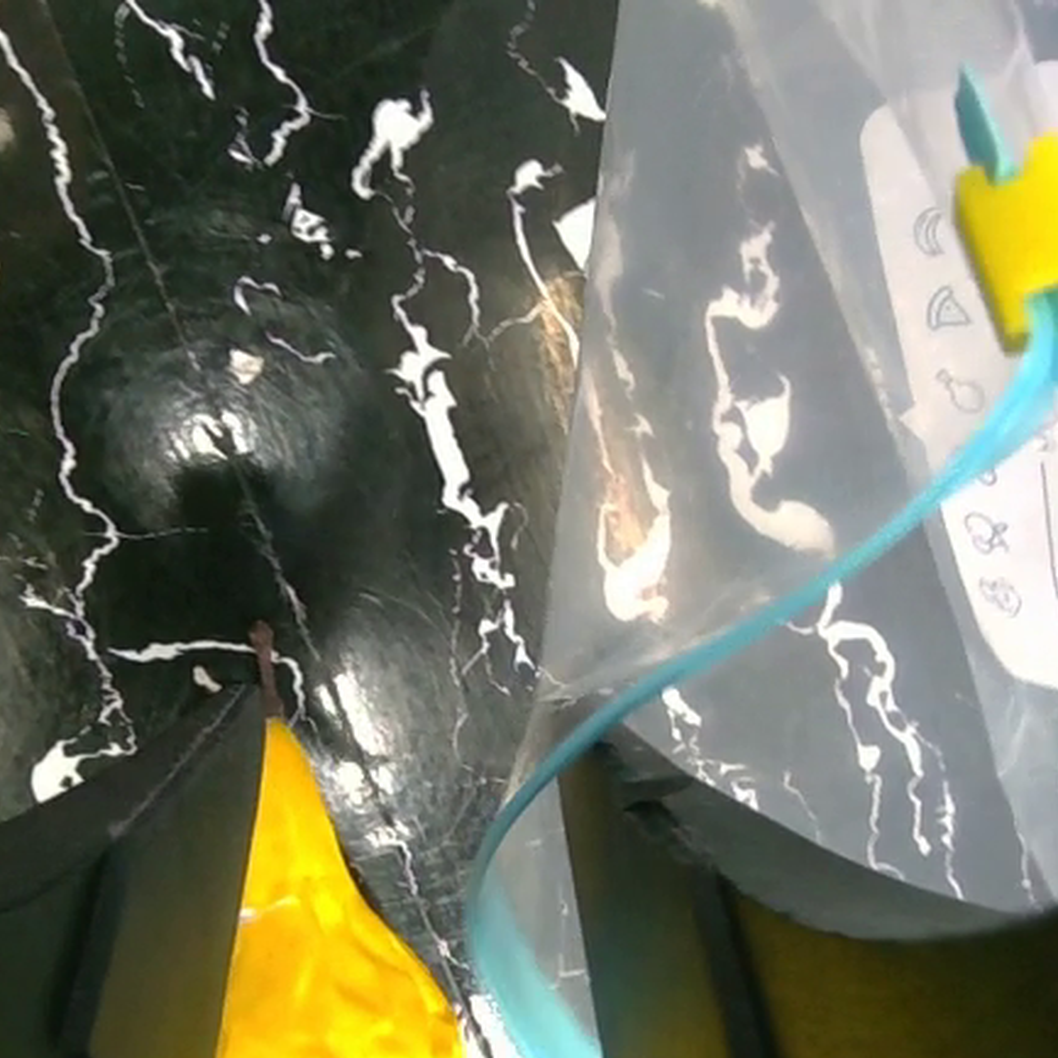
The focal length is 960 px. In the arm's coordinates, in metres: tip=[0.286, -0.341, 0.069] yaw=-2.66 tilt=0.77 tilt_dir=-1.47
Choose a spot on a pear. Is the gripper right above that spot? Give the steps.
Pear: pixel (311, 1003)
Going straight down, the gripper lands at: (321, 644)
Gap right in the image ~ -0.014 m
Gap up in the image ~ -0.051 m
Image right, in the arm's axes = (cos(yaw), sin(yaw)) = (cos(-2.66), sin(-2.66)) = (-0.886, -0.463)
Image up, in the arm's axes = (-sin(yaw), cos(yaw)) = (0.463, -0.886)
Move = gap right * image right + gap up * image up = -0.014 * (-0.886, -0.463) + (-0.051) * (0.463, -0.886) = (-0.011, 0.052) m
Target = tip + move = (0.286, -0.341) + (-0.011, 0.052) = (0.275, -0.289) m
Distance to move = sqrt((-0.011)**2 + 0.052**2) = 0.053 m
Lined up (within 0.02 m)? 0.053 >= 0.02, so no
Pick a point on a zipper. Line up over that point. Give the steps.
Zipper: pixel (766, 621)
Going straight down, the gripper lands at: (321, 644)
Gap right in the image ~ 0.111 m
Gap up in the image ~ 0.001 m
Image right, in the arm's axes = (cos(yaw), sin(yaw)) = (cos(-2.66), sin(-2.66)) = (-0.886, -0.463)
Image up, in the arm's axes = (-sin(yaw), cos(yaw)) = (0.463, -0.886)
Move = gap right * image right + gap up * image up = 0.111 * (-0.886, -0.463) + 0.001 * (0.463, -0.886) = (-0.098, -0.052) m
Target = tip + move = (0.286, -0.341) + (-0.098, -0.052) = (0.188, -0.393) m
Distance to move = sqrt((-0.098)**2 + (-0.052)**2) = 0.111 m
Lined up already (within 0.02 m)? 0.111 >= 0.02, so no
